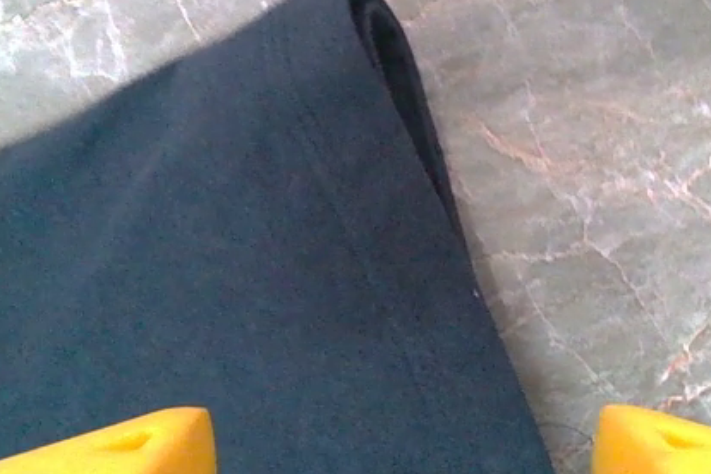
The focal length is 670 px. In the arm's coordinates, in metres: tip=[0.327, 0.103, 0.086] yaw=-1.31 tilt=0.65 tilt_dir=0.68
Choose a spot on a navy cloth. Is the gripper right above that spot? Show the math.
Navy cloth: pixel (230, 243)
Where the gripper would land: (479, 377)
Error right in the image: about -0.058 m
Error up in the image: about 0.030 m
Image right, in the arm's axes = (cos(yaw), sin(yaw)) = (cos(-1.31), sin(-1.31)) = (0.258, -0.966)
Image up, in the arm's axes = (-sin(yaw), cos(yaw)) = (0.966, 0.258)
Move = error right * image right + error up * image up = -0.058 * (0.258, -0.966) + 0.030 * (0.966, 0.258) = (0.014, 0.064) m
Target = tip + move = (0.327, 0.103) + (0.014, 0.064) = (0.341, 0.167) m
Length of the move = sqrt(0.014^2 + 0.064^2) = 0.066 m
Lined up (within 0.02 m)? 0.066 >= 0.02, so no
